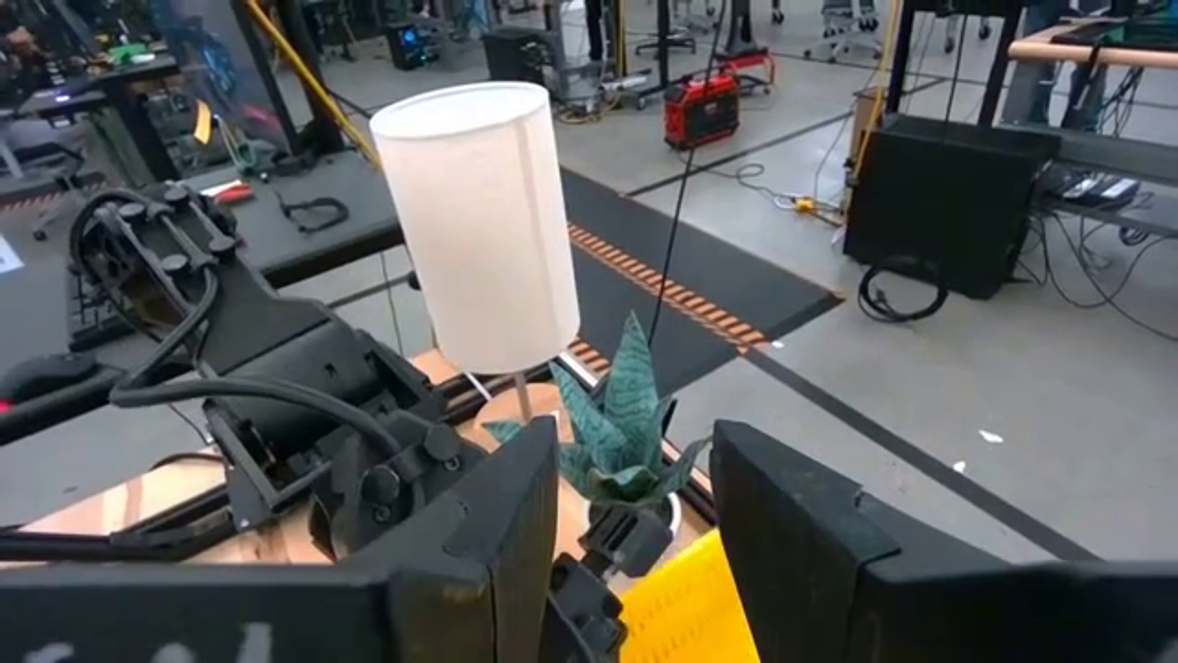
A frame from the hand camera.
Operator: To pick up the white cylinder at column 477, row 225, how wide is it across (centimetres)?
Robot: Something like 14.8 cm.
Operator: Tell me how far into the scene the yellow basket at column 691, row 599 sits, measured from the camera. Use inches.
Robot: It's roughly 14.9 in from the lens.
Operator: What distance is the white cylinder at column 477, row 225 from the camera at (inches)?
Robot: About 20.2 in.
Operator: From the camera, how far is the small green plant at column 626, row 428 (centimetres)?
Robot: Close to 53.1 cm.
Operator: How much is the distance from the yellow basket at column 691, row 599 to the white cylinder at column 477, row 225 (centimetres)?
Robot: roughly 33.4 cm
